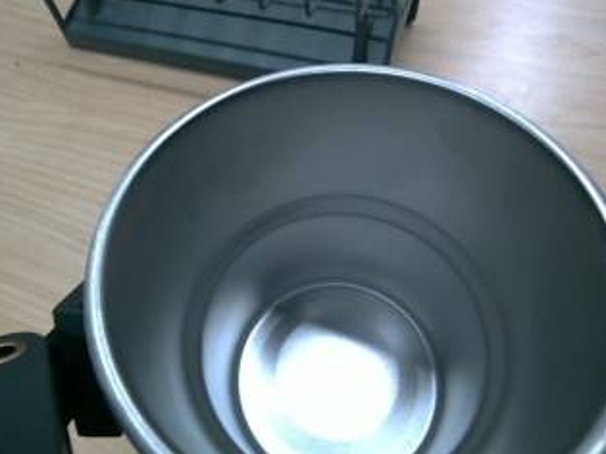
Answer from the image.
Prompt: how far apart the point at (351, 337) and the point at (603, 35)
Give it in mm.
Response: 283 millimetres

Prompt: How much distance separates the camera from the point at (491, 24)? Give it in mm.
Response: 286 millimetres

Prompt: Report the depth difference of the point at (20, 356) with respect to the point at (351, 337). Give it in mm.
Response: -64 millimetres

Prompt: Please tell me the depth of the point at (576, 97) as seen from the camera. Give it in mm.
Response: 241 millimetres

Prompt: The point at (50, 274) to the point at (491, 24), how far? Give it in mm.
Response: 311 millimetres

